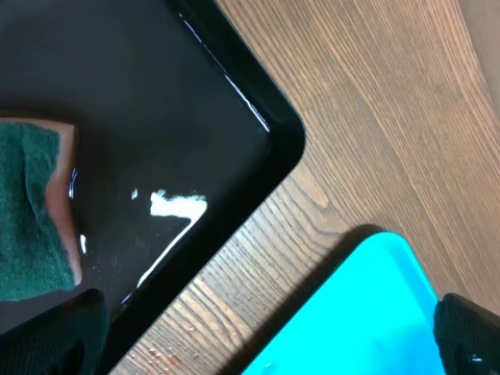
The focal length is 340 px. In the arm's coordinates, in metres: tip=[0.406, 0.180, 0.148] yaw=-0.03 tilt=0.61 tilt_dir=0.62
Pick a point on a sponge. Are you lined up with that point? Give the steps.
Sponge: at (13, 151)
Spot straight below the gripper: (160, 217)
Gap right in the picture ≈ -0.074 m
Gap up in the picture ≈ 0.043 m
Picture right, in the arm's axes = (cos(yaw), sin(yaw)) = (cos(-0.03), sin(-0.03)) = (1.000, -0.030)
Picture up, in the arm's axes = (-sin(yaw), cos(yaw)) = (0.030, 1.000)
Move = gap right × picture right + gap up × picture up = -0.074 × (1.000, -0.030) + 0.043 × (0.030, 1.000) = (-0.073, 0.045) m
New position = tip + move = (0.406, 0.180) + (-0.073, 0.045) = (0.333, 0.225) m
Distance to move = √((-0.073)² + 0.045²) = 0.086 m
Lined up (within 0.02 m)? 0.086 ≥ 0.02, so no
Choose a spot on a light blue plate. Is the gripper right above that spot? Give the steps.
Light blue plate: at (357, 332)
Spot straight below the gripper: (160, 217)
Gap right in the picture ≈ 0.185 m
Gap up in the picture ≈ -0.133 m
Picture right, in the arm's axes = (cos(yaw), sin(yaw)) = (cos(-0.03), sin(-0.03)) = (1.000, -0.030)
Picture up, in the arm's axes = (-sin(yaw), cos(yaw)) = (0.030, 1.000)
Move = gap right × picture right + gap up × picture up = 0.185 × (1.000, -0.030) + (-0.133) × (0.030, 1.000) = (0.181, -0.139) m
New position = tip + move = (0.406, 0.180) + (0.181, -0.139) = (0.587, 0.041) m
Distance to move = √(0.181² + (-0.139)²) = 0.228 m
Lined up (within 0.02 m)? 0.228 ≥ 0.02, so no
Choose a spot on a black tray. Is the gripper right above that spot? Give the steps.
Black tray: at (140, 68)
Spot straight below the gripper: (160, 217)
Gap right in the picture ≈ -0.011 m
Gap up in the picture ≈ 0.095 m
Picture right, in the arm's axes = (cos(yaw), sin(yaw)) = (cos(-0.03), sin(-0.03)) = (1.000, -0.030)
Picture up, in the arm's axes = (-sin(yaw), cos(yaw)) = (0.030, 1.000)
Move = gap right × picture right + gap up × picture up = -0.011 × (1.000, -0.030) + 0.095 × (0.030, 1.000) = (-0.008, 0.095) m
New position = tip + move = (0.406, 0.180) + (-0.008, 0.095) = (0.398, 0.275) m
Distance to move = √((-0.008)² + 0.095²) = 0.095 m
Lined up (within 0.02 m)? 0.095 ≥ 0.02, so no
